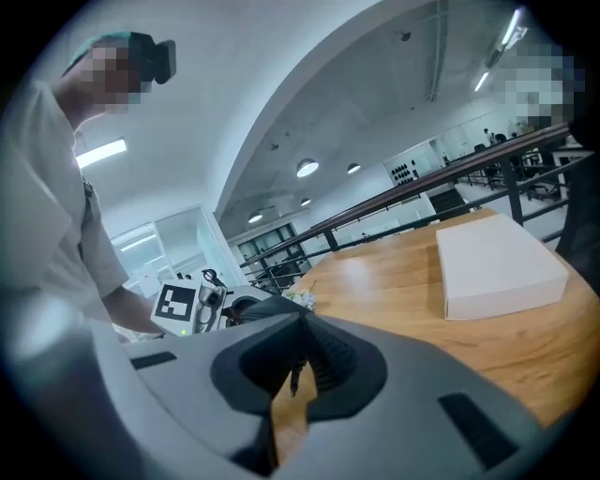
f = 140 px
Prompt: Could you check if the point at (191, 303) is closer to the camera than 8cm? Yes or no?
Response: No.

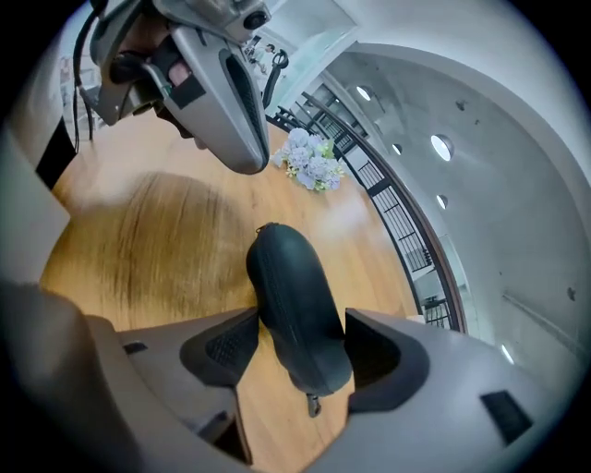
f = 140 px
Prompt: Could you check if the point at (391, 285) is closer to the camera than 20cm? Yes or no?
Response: No.

